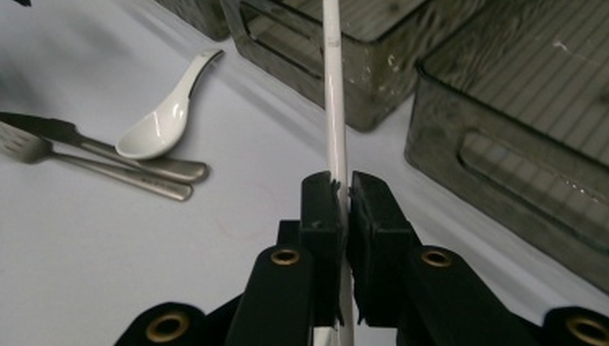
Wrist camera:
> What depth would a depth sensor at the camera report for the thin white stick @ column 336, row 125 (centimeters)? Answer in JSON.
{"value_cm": 11.0}
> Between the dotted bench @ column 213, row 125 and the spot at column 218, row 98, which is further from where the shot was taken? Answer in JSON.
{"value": null}
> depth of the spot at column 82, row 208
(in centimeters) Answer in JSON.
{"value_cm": 24.2}
